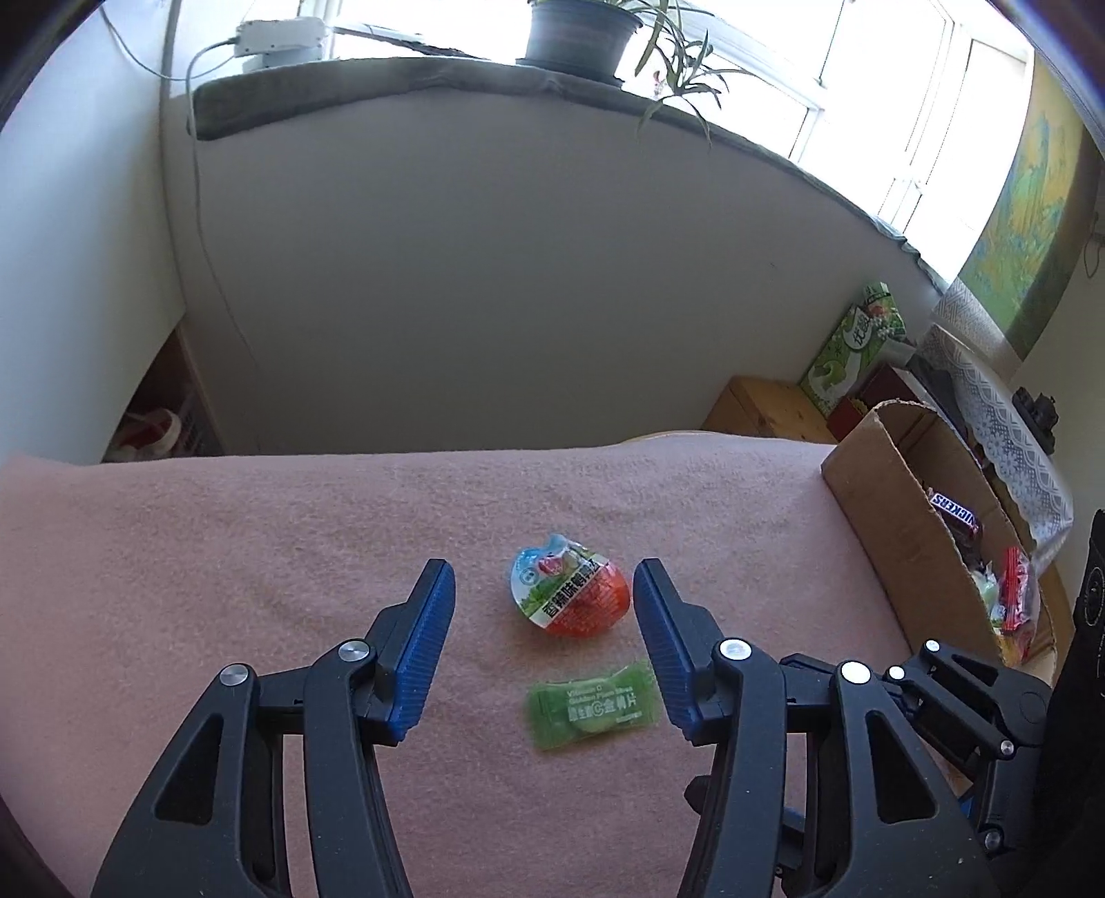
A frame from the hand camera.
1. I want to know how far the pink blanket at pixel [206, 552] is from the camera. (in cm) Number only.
13.4
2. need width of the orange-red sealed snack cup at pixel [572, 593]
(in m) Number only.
0.047
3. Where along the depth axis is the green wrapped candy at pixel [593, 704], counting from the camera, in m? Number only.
0.133
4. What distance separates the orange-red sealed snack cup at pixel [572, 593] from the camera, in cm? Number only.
15.0
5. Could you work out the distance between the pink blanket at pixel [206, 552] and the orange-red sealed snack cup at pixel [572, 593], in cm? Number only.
15.3
